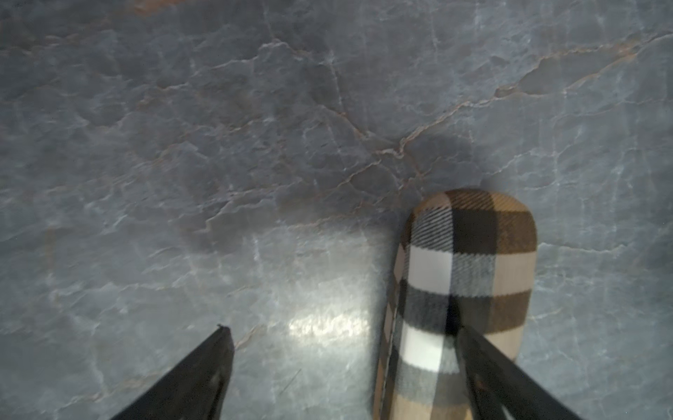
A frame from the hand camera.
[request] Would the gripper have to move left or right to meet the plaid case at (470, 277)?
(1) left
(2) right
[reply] 2
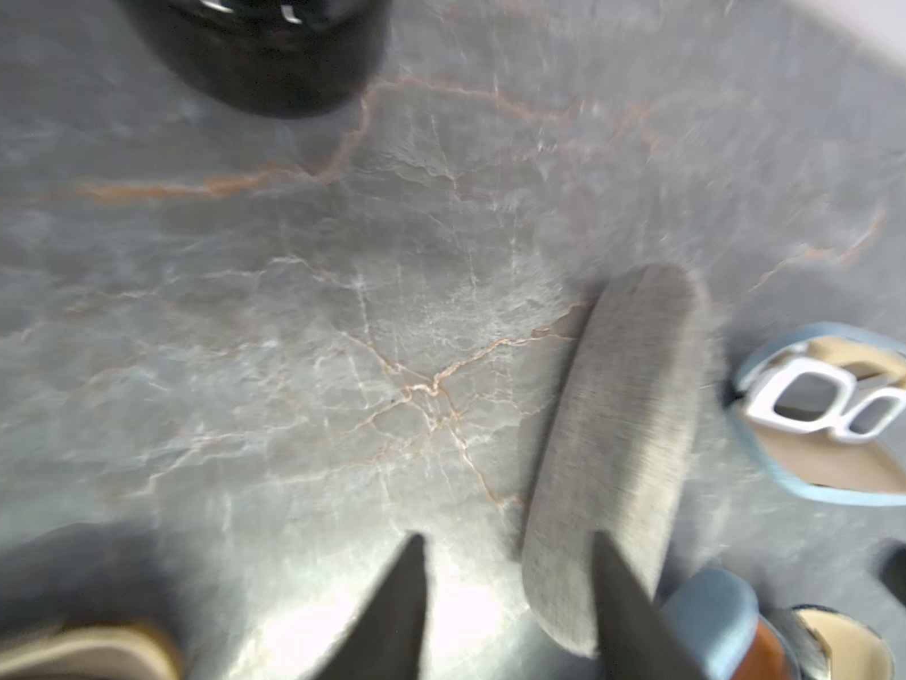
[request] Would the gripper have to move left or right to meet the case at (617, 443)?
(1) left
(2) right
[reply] 2
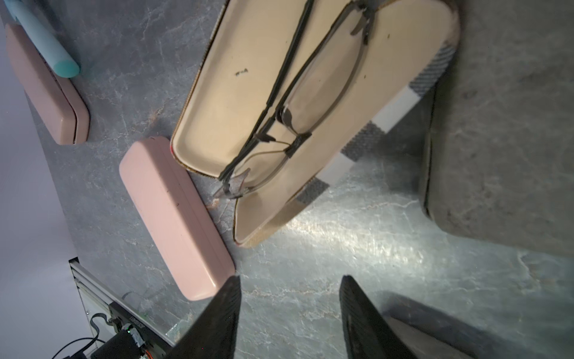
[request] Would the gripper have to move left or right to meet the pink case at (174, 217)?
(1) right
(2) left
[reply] 2
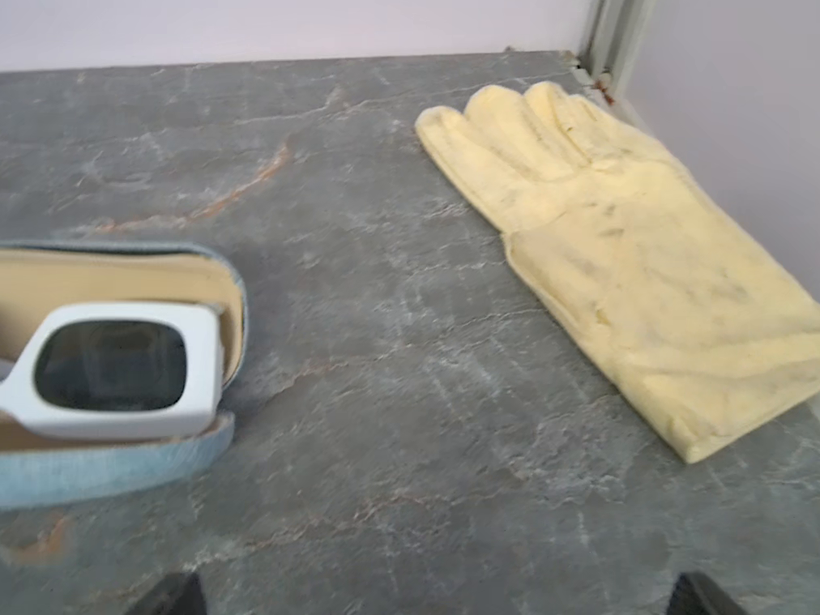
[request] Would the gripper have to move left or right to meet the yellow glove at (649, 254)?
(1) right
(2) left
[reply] 1
